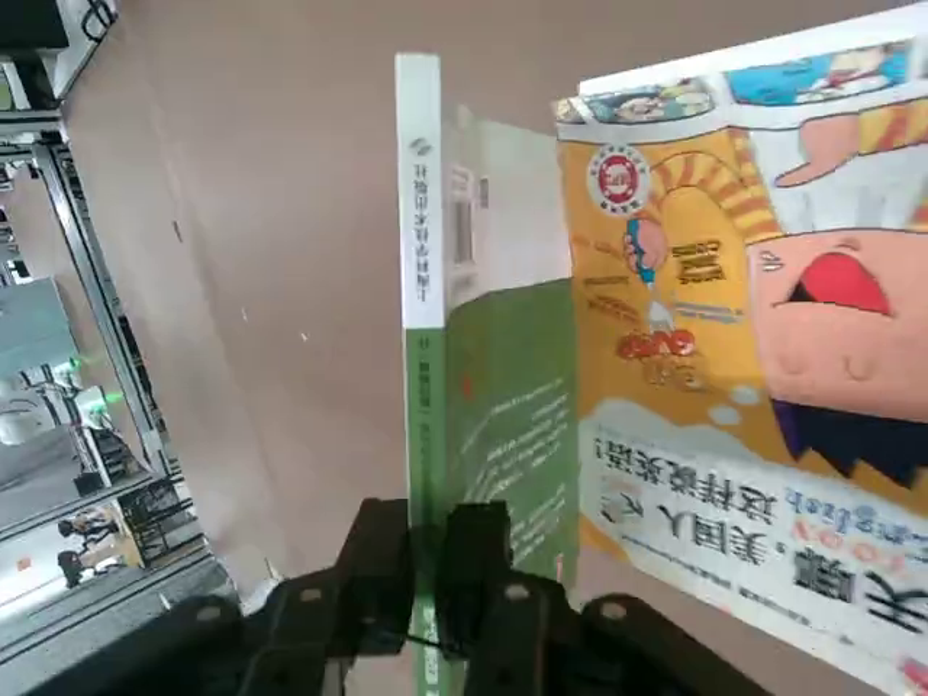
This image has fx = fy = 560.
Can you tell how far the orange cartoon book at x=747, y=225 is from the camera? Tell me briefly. About 203 mm.
